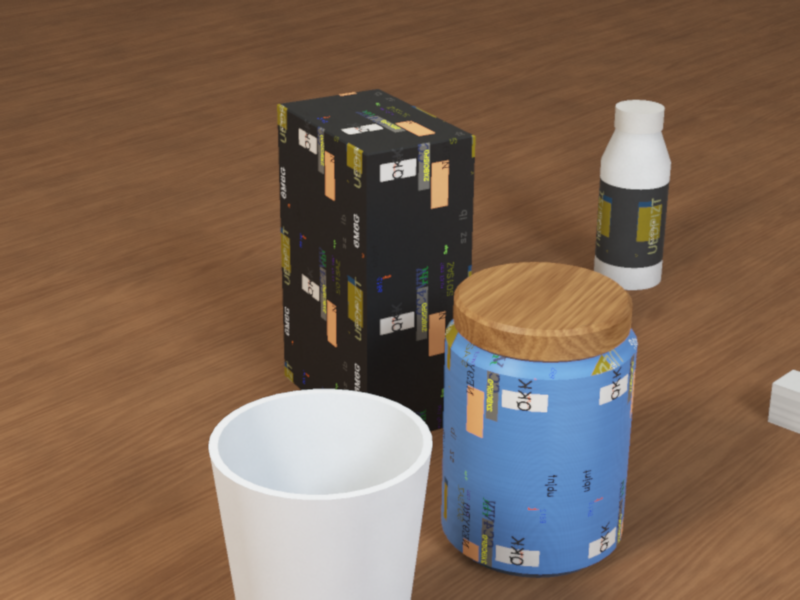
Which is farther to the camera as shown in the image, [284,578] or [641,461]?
[641,461]

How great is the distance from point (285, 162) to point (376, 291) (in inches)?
3.80

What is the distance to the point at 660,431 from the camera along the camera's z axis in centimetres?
76.4

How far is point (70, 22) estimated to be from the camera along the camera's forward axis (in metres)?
1.596

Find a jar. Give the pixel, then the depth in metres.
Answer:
(537, 417), 0.603 metres

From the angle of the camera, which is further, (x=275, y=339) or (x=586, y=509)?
(x=275, y=339)

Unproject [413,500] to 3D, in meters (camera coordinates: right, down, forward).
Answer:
(0.005, 0.070, 0.512)

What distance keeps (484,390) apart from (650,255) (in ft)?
1.144

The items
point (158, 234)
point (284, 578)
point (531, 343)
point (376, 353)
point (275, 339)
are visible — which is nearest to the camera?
point (284, 578)

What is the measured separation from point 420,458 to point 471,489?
124 millimetres

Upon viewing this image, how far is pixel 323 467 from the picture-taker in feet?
1.861

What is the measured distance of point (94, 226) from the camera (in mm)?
1031

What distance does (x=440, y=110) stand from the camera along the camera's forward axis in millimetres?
1298

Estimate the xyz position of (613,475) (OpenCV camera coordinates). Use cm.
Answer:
(9.2, 7.6, 63.1)

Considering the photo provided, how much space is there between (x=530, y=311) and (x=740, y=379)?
0.834ft

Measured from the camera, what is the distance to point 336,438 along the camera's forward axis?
1.848ft

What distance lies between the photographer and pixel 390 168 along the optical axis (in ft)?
2.261

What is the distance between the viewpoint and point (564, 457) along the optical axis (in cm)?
61.1
